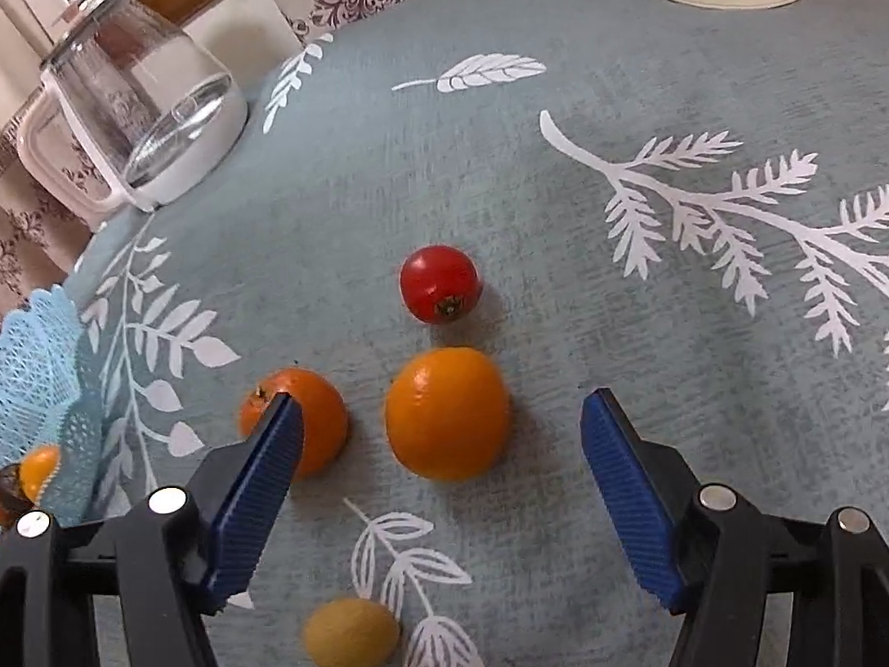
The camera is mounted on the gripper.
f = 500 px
Verify: width of the red fruit at pixel (440, 283) > 0.6 inches? Write 1 for yes and 0 for no. Answer: 1
The light blue lattice basket at pixel (31, 383) and the small yellow fruit at pixel (351, 637): distance? Answer: 13.1 inches
Depth to the red fruit at pixel (440, 283), please. Answer: 7.0 inches
Which is at a greater distance from the camera, the pink handle at pixel (33, 148) or the small yellow fruit at pixel (351, 637)? Answer: the pink handle
